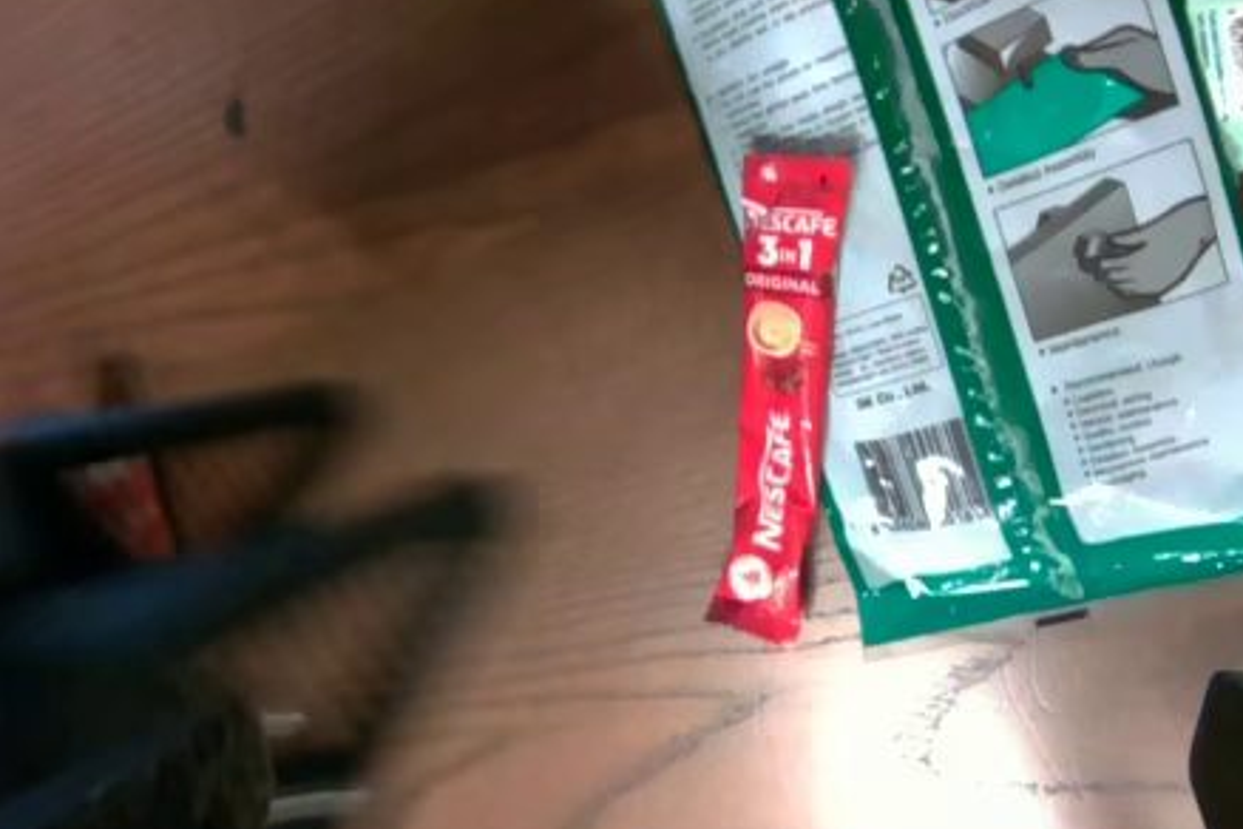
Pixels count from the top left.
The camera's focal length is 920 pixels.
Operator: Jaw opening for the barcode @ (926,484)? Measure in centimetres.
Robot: 3.2 centimetres
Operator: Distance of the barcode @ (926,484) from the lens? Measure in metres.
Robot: 0.278 metres
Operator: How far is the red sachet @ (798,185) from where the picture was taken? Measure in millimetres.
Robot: 271 millimetres
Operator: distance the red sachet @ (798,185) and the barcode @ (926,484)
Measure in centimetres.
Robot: 9.7 centimetres
